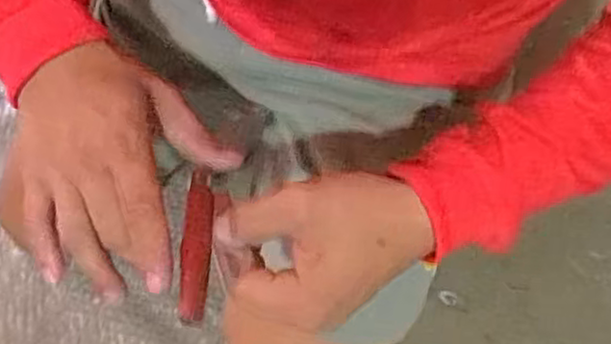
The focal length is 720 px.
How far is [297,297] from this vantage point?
1.216 ft

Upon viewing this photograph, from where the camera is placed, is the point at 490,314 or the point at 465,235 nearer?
the point at 465,235

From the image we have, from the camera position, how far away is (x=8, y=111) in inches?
34.34

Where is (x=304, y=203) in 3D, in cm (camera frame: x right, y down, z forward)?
(-0.1, 1.6, 36.5)

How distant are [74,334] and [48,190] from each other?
0.359m

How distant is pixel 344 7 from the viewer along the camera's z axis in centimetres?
50.6

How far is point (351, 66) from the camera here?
556 millimetres

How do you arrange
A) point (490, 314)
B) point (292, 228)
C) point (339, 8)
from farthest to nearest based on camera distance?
point (490, 314) > point (339, 8) > point (292, 228)

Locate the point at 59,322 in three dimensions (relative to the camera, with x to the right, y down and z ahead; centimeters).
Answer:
(-25.1, 15.3, 72.0)

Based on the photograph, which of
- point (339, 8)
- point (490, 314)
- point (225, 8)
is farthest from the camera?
point (490, 314)

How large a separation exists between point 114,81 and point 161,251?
0.327 feet

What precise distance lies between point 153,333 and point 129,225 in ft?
1.204

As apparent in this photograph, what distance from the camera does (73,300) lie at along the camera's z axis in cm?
73.1

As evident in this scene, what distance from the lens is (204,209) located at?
15.88 inches

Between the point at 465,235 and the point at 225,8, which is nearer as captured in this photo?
the point at 465,235

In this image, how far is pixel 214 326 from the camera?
0.716 m

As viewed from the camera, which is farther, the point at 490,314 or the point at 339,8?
the point at 490,314

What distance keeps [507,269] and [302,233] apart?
45.9 centimetres

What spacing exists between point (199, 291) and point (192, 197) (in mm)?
58

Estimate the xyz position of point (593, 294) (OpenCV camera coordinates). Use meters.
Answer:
(0.301, 0.128, 0.766)

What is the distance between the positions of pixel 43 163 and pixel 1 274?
41.0 cm

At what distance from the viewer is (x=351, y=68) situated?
558 millimetres

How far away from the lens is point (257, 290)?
0.378m
